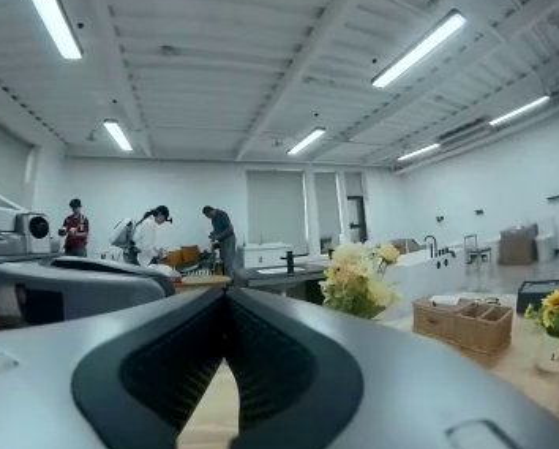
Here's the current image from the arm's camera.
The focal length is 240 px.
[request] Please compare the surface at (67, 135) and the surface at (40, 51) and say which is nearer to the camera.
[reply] It's the surface at (40, 51).
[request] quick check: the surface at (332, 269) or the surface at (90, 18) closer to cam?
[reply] The surface at (332, 269) is in front.
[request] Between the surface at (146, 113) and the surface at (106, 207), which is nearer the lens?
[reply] The surface at (146, 113) is closer.
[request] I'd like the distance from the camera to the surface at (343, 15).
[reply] The camera is 1.46 m from the surface at (343, 15).
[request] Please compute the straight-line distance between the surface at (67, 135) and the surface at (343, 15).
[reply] About 4.82 m, straight-line.
